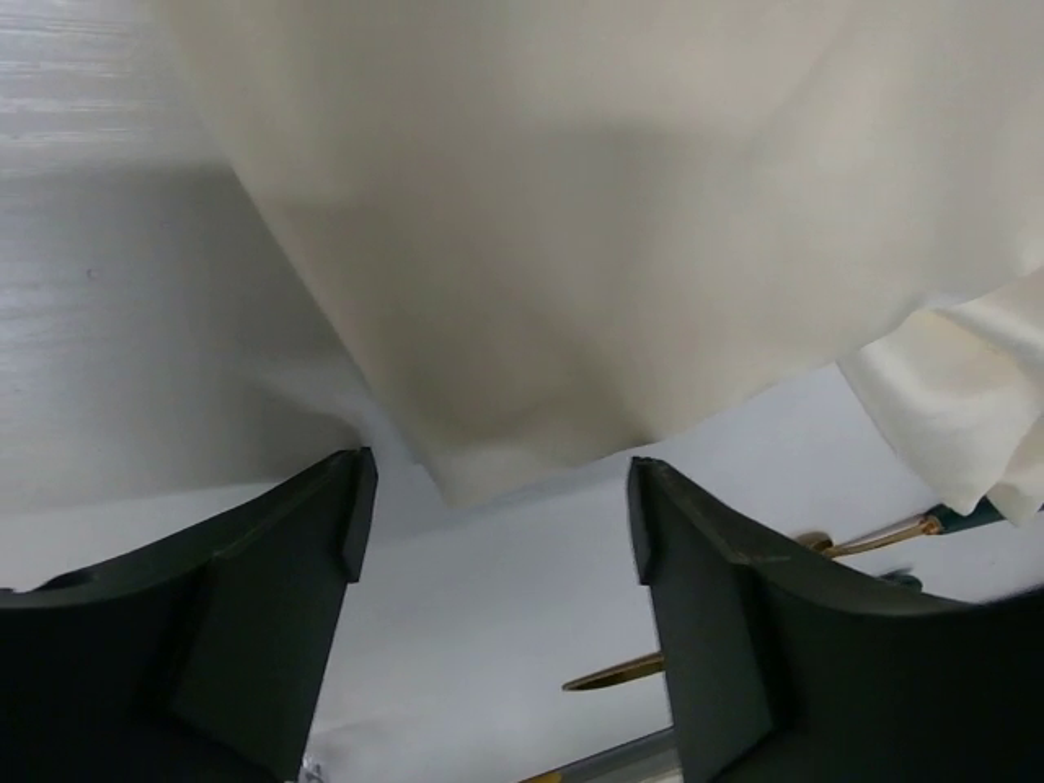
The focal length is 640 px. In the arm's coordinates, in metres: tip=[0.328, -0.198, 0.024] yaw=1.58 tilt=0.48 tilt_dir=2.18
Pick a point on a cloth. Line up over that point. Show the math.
Cloth: at (575, 221)
Spot straight below the gripper: (483, 448)
Offset right in the picture ≈ 0.021 m
Offset up in the picture ≈ 0.055 m
Picture right, in the arm's axes = (cos(yaw), sin(yaw)) = (cos(1.58), sin(1.58)) = (-0.009, 1.000)
Picture up, in the arm's axes = (-sin(yaw), cos(yaw)) = (-1.000, -0.009)
Move = offset right × picture right + offset up × picture up = 0.021 × (-0.009, 1.000) + 0.055 × (-1.000, -0.009) = (-0.055, 0.021) m
New position = tip + move = (0.328, -0.198) + (-0.055, 0.021) = (0.273, -0.177) m
Length of the move = √((-0.055)² + 0.021²) = 0.059 m
Lined up already (within 0.02 m)? 0.059 ≥ 0.02, so no
